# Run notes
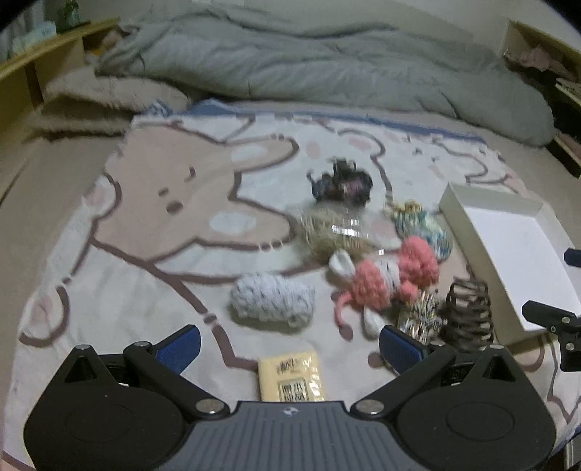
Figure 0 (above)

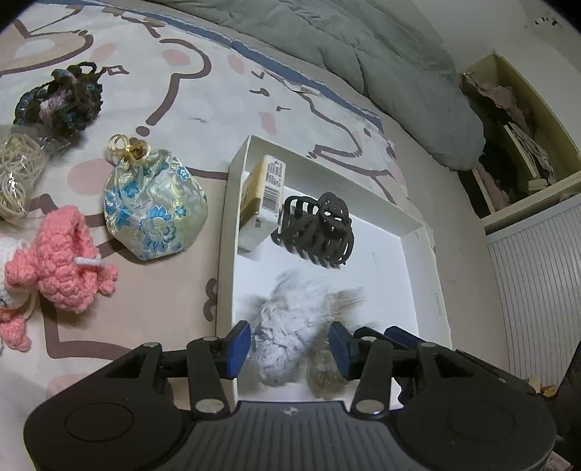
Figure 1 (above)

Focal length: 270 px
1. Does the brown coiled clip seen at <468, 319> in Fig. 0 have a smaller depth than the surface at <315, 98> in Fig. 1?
yes
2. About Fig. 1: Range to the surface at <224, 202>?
249 millimetres
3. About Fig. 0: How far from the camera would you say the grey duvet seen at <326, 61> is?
627 millimetres
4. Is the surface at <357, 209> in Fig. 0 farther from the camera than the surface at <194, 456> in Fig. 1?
yes
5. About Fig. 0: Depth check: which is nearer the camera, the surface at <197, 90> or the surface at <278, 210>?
the surface at <278, 210>
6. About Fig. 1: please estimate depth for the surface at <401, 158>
619 millimetres
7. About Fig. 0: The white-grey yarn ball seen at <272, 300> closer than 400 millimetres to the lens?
yes
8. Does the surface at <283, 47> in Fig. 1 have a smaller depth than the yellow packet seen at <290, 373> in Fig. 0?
no
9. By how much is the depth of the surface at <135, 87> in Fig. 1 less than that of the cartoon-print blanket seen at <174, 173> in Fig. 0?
188 millimetres
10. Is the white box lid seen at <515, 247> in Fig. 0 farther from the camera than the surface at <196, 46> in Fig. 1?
yes
